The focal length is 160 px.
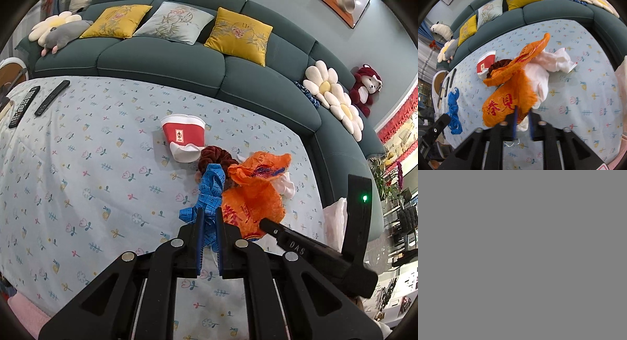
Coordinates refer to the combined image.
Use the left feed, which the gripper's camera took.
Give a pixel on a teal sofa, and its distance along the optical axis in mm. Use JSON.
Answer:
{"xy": [162, 63], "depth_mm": 632}

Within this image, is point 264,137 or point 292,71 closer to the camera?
point 264,137

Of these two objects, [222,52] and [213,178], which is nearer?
[213,178]

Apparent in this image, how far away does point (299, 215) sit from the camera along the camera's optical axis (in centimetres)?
31.2

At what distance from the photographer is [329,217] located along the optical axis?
1.077 ft

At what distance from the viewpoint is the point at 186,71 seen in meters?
0.67

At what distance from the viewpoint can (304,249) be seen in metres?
0.11

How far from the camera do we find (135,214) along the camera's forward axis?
0.22m

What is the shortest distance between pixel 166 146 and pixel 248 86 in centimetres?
63.9

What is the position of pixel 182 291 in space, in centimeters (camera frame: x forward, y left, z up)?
(17.6, 3.8, -17.2)

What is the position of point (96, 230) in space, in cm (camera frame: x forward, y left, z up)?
(18.0, 16.5, -8.8)

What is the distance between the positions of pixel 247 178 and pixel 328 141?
0.87 meters

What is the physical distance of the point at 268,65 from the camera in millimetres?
1001

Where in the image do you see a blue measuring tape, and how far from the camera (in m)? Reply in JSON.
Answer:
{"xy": [212, 191], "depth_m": 0.137}

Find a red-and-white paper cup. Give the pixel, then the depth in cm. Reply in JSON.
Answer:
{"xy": [184, 136], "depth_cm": 28.9}

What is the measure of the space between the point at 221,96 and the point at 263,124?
0.42m

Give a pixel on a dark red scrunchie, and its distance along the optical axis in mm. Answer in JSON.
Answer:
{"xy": [215, 157], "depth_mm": 268}

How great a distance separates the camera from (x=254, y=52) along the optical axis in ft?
2.73

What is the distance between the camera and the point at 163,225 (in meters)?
0.22

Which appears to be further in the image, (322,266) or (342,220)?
(342,220)

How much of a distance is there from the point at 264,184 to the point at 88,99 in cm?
44.1

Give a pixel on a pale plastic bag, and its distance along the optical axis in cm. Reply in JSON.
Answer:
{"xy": [335, 222], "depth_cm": 29.6}

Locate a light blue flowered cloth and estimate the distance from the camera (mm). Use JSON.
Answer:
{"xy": [91, 162], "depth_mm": 228}
